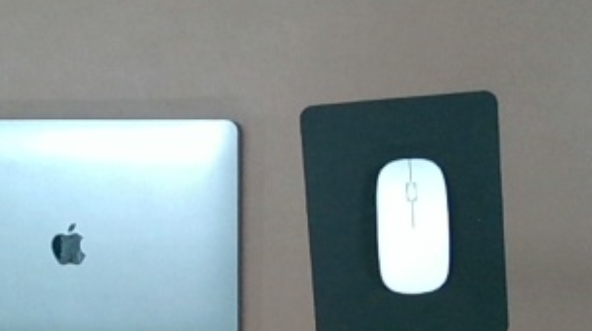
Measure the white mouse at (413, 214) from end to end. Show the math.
Physical span ≈ 11.2 cm
Edges: (413, 159), (413, 292)
Apparent span = 292 - 159 = 133 px
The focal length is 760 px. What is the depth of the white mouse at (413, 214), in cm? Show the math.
Depth = focal length × physical span / apparent span = 760 × 11.2 / 133 = 64.0 cm
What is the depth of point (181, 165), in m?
0.649
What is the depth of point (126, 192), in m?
0.656
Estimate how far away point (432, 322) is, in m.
0.652
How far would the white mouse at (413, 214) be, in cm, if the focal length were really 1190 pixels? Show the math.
Depth = focal length × physical span / apparent span = 1190 × 11.2 / 133 = 100.2 cm
